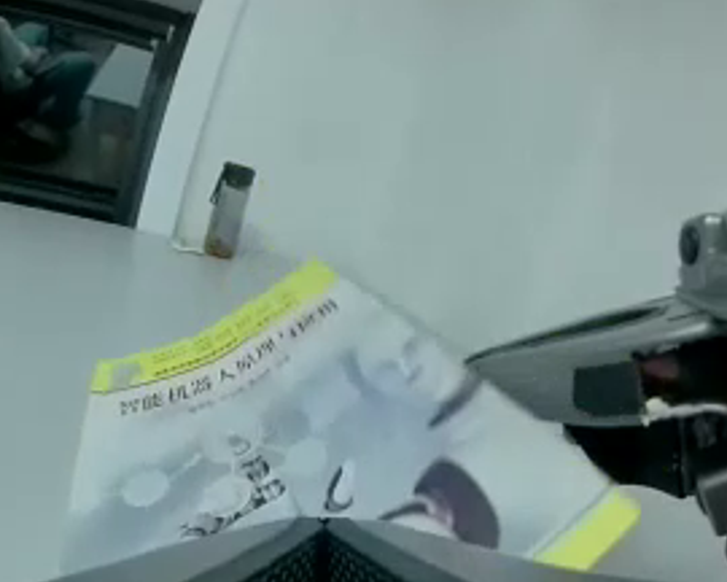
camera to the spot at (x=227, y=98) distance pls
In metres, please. 0.871 m
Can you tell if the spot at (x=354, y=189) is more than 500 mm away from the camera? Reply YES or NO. YES
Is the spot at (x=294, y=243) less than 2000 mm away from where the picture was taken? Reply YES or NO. YES
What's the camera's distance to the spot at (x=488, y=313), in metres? 0.777 m
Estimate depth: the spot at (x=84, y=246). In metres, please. 0.559 m
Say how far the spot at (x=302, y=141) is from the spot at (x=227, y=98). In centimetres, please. 20.8 cm
